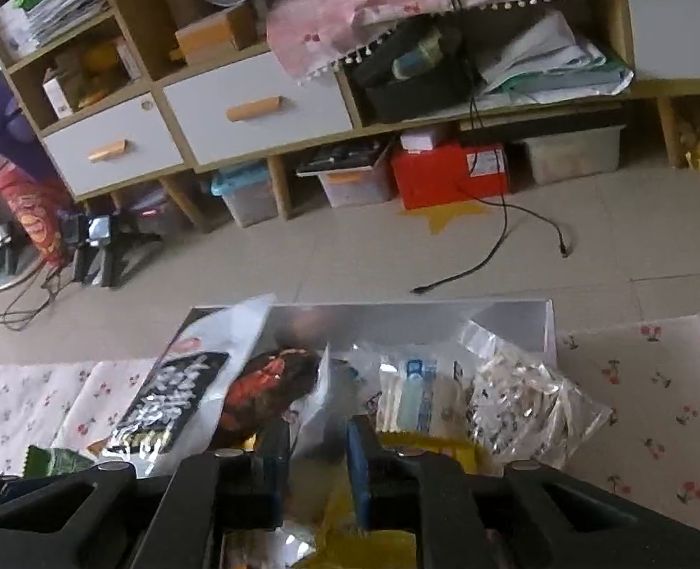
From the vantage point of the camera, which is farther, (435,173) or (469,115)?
(435,173)

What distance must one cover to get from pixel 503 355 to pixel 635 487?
10.0 centimetres

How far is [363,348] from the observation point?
334mm

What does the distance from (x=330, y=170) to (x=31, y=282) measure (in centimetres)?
99.8

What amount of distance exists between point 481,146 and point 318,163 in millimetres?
330

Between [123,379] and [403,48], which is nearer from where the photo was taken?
[123,379]

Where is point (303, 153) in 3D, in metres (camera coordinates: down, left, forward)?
(-0.277, 0.095, 1.096)

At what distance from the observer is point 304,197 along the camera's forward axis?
1.198 metres

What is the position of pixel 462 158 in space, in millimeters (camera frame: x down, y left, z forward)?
(-241, -216, 975)

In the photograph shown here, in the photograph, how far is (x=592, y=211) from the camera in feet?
2.952

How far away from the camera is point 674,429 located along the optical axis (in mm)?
242

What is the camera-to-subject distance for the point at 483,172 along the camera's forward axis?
986 mm

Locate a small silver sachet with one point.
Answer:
(318, 405)

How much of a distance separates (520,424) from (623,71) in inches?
32.42

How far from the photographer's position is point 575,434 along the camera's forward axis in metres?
0.184

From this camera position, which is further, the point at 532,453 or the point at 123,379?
the point at 123,379

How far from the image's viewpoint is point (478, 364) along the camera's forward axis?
280 mm

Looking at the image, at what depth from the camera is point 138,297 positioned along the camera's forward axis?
1132mm
